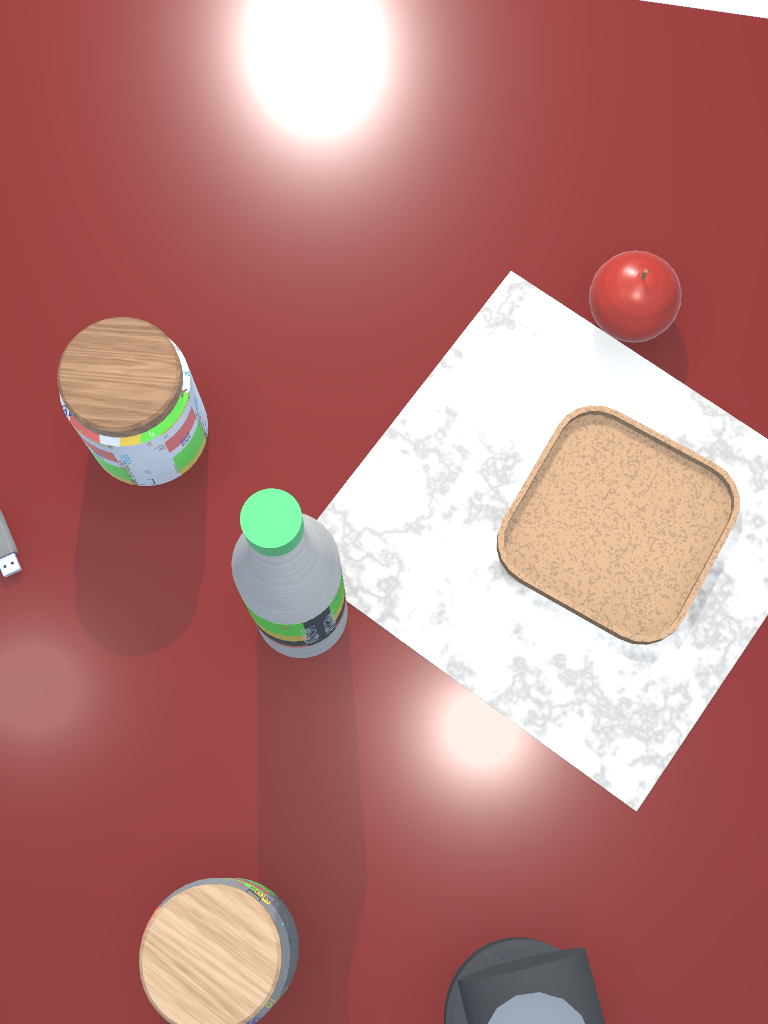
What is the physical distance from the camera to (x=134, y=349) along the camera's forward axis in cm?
78.0

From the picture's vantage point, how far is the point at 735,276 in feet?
2.99

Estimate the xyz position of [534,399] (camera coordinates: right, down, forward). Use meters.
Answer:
(0.103, -0.077, 0.884)

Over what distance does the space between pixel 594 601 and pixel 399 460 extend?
0.528 ft

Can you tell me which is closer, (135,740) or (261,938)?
(261,938)

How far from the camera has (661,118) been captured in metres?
0.94

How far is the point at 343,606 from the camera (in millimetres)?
790

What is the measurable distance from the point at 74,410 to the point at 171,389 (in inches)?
2.32

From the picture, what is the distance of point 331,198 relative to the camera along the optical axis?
928 mm

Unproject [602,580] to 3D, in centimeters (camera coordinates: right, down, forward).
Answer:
(14.4, 4.5, 84.6)

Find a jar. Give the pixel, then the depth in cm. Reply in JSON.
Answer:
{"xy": [133, 401], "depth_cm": 77.0}

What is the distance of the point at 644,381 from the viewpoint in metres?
0.89

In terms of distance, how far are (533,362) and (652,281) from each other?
0.10m

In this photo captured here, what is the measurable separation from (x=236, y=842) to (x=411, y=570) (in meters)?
0.21

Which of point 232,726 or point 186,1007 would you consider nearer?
point 186,1007

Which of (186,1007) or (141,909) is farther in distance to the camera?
(141,909)

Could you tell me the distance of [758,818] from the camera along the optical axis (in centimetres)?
80.8

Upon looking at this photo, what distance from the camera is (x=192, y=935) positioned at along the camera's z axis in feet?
2.29
